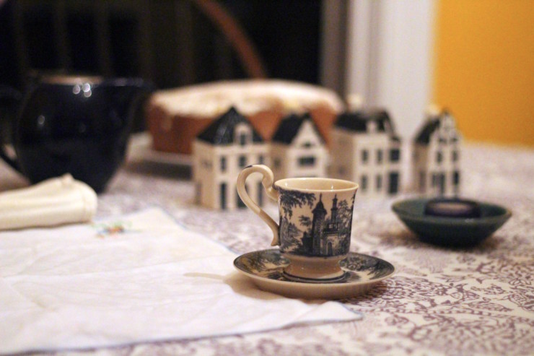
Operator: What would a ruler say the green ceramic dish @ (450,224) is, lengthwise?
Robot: 9 centimetres
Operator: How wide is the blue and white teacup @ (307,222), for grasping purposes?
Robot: 9 centimetres
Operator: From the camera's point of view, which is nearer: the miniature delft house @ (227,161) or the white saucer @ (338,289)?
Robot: the white saucer
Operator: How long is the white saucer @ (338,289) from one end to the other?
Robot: 11 centimetres
